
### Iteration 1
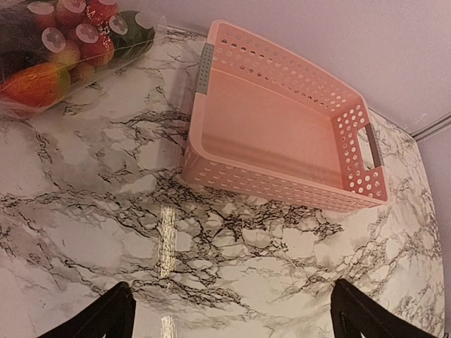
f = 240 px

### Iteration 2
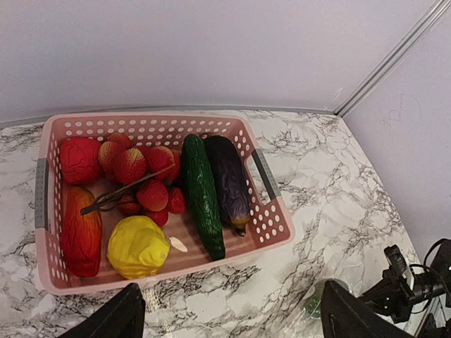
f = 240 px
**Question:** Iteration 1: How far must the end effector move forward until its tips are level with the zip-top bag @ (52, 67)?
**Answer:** 0.123 meters

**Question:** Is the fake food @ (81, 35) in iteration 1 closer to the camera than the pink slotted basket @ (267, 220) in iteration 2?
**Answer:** yes

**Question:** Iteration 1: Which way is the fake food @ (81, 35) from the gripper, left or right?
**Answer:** left

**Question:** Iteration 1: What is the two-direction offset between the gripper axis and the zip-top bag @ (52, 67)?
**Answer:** left by 0.164 meters; up by 0.109 meters

